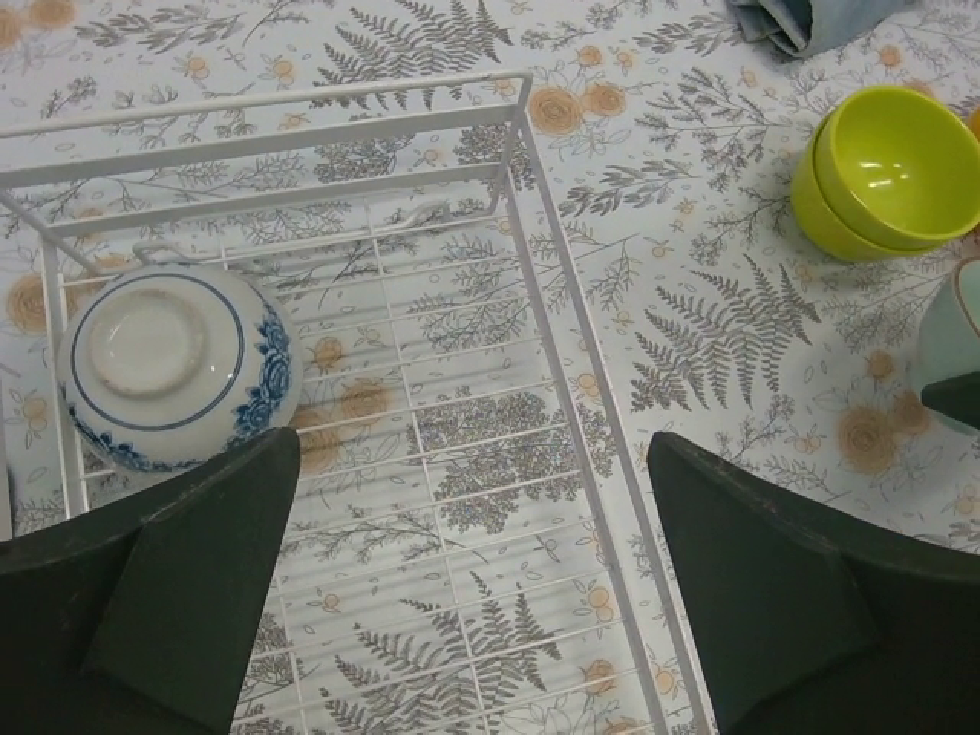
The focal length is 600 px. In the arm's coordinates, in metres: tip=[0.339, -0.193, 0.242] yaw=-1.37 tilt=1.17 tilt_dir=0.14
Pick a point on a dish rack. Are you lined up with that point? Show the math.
Dish rack: at (464, 463)
Where the gripper would land, going straight down: (424, 506)
Error right in the picture ≈ 0.024 m
Error up in the picture ≈ 0.026 m
Picture right, in the arm's axes = (cos(yaw), sin(yaw)) = (cos(-1.37), sin(-1.37)) = (0.199, -0.980)
Picture up, in the arm's axes = (-sin(yaw), cos(yaw)) = (0.980, 0.199)
Move = error right × picture right + error up × picture up = 0.024 × (0.199, -0.980) + 0.026 × (0.980, 0.199) = (0.030, -0.018) m
Target = tip + move = (0.339, -0.193) + (0.030, -0.018) = (0.369, -0.211) m
Length of the move = √(0.030² + (-0.018)²) = 0.035 m
Lined up (within 0.02 m)? 0.035 ≥ 0.02, so no
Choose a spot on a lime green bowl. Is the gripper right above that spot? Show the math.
Lime green bowl: at (821, 225)
Where the gripper would land, going straight down: (424, 506)
Error right in the picture ≈ 0.254 m
Error up in the picture ≈ 0.182 m
Picture right, in the arm's axes = (cos(yaw), sin(yaw)) = (cos(-1.37), sin(-1.37)) = (0.199, -0.980)
Picture up, in the arm's axes = (-sin(yaw), cos(yaw)) = (0.980, 0.199)
Move = error right × picture right + error up × picture up = 0.254 × (0.199, -0.980) + 0.182 × (0.980, 0.199) = (0.229, -0.213) m
Target = tip + move = (0.339, -0.193) + (0.229, -0.213) = (0.568, -0.406) m
Length of the move = √(0.229² + (-0.213)²) = 0.313 m
Lined up (within 0.02 m)? 0.313 ≥ 0.02, so no
